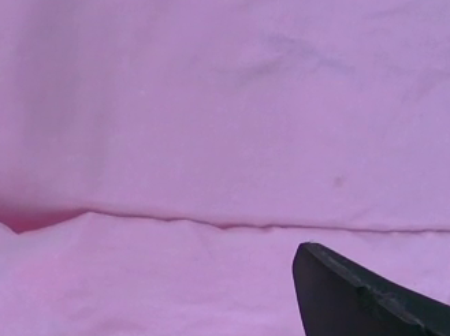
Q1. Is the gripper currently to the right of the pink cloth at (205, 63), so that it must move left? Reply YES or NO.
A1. NO

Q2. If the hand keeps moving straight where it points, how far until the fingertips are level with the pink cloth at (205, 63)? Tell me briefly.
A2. The approach-axis offset between the TCP and the pink cloth at (205, 63) is 17.3 centimetres.

